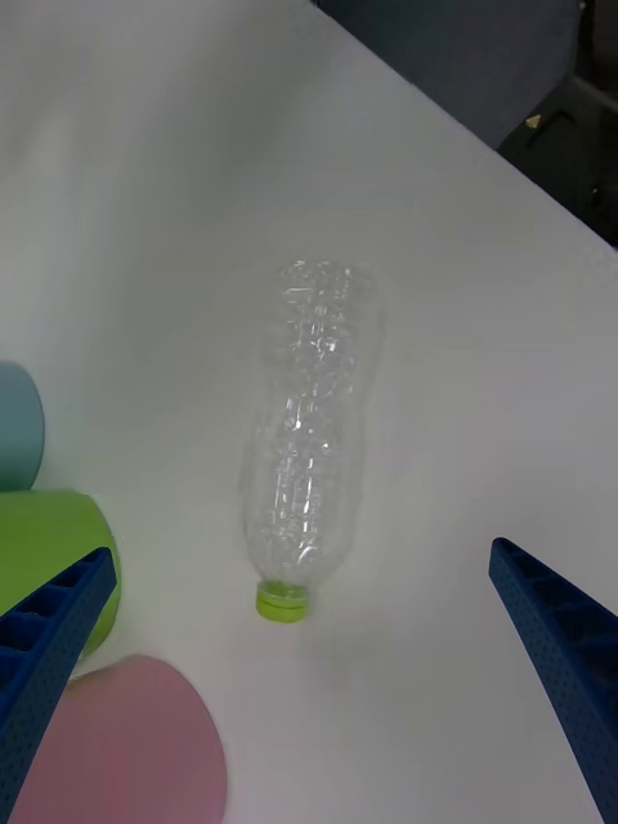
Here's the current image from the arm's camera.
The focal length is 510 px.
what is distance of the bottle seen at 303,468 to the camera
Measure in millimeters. Approx. 331 mm.
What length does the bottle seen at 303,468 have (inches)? Approx. 8.6 in.
